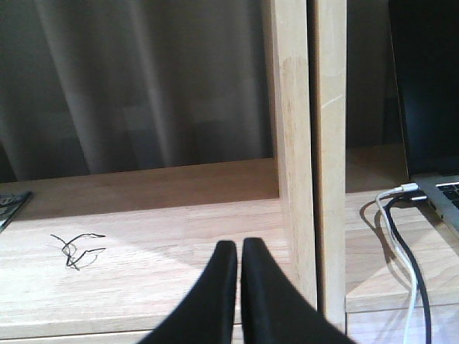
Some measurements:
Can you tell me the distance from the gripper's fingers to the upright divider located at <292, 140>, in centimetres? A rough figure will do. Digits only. 15
